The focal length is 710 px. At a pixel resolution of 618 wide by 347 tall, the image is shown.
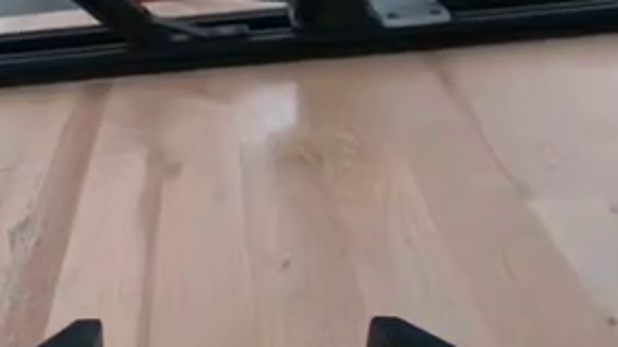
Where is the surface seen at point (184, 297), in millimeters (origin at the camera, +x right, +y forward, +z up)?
(-57, 321, -57)

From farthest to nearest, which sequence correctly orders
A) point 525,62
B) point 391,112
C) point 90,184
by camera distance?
point 525,62
point 391,112
point 90,184

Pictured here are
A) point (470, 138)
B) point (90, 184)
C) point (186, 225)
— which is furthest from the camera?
point (470, 138)

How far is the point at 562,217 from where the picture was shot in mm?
378

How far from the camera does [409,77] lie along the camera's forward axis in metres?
0.530

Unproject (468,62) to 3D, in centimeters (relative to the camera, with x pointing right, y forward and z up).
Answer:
(11.0, 55.3, 7.9)

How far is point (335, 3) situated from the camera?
1.823ft

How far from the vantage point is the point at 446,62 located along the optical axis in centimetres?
55.5

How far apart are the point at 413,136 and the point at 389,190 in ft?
0.213

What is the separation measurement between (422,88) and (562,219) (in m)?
0.165

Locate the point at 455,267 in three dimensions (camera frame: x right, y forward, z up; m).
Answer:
(0.065, 0.344, -0.044)

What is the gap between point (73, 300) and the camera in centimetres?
31.8

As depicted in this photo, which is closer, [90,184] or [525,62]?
[90,184]

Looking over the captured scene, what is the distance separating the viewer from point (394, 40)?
568mm

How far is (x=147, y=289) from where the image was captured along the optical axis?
0.326 m

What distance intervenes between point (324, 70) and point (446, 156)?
147 millimetres

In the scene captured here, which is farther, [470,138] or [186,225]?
[470,138]

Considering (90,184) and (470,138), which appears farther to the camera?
(470,138)

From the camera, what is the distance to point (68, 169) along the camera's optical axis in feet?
1.395

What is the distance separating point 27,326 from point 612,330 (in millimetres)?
244

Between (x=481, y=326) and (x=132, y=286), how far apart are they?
15.4 cm

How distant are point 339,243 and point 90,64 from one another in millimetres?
285

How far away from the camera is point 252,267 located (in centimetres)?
34.2
